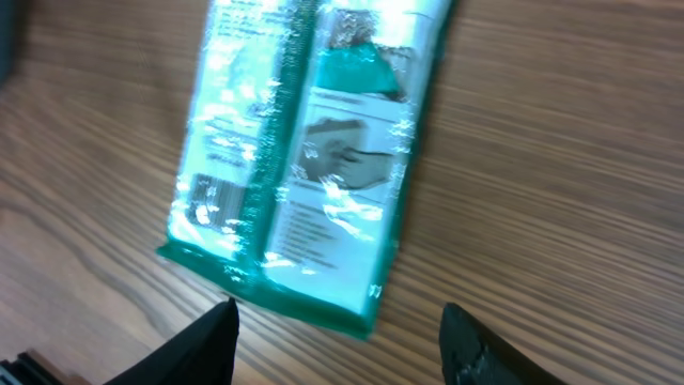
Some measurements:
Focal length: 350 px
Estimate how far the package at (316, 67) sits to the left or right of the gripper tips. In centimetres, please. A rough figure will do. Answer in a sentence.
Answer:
To line the gripper up with the package at (316, 67), it needs to move 1 centimetre to the left.
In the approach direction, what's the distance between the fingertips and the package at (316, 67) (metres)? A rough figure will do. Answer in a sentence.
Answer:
In the pointing direction, the distance still to close between the jaws and the package at (316, 67) is 0.11 metres.
